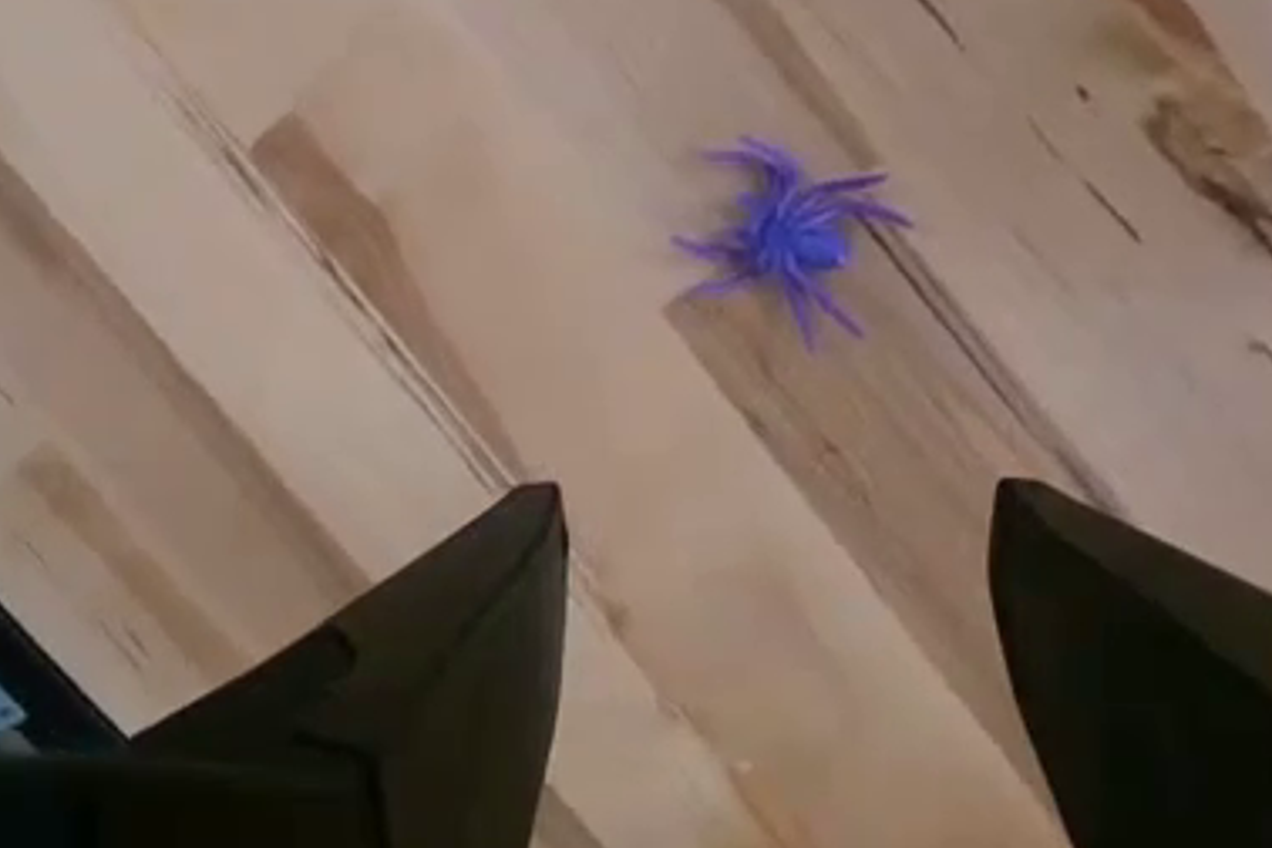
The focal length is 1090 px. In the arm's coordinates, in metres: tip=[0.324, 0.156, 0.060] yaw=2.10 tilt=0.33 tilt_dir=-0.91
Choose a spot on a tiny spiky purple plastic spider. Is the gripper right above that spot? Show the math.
Tiny spiky purple plastic spider: at (779, 250)
Going straight down, the gripper lands at: (896, 302)
Offset right in the picture ≈ -0.018 m
Offset up in the picture ≈ 0.006 m
Picture right, in the arm's axes = (cos(yaw), sin(yaw)) = (cos(2.10), sin(2.10)) = (-0.505, 0.863)
Picture up, in the arm's axes = (-sin(yaw), cos(yaw)) = (-0.863, -0.505)
Move = offset right × picture right + offset up × picture up = -0.018 × (-0.505, 0.863) + 0.006 × (-0.863, -0.505) = (0.004, -0.019) m
New position = tip + move = (0.324, 0.156) + (0.004, -0.019) = (0.328, 0.137) m
Distance to move = √(0.004² + (-0.019)²) = 0.019 m
Lined up (within 0.02 m)? 0.019 < 0.02, so yes
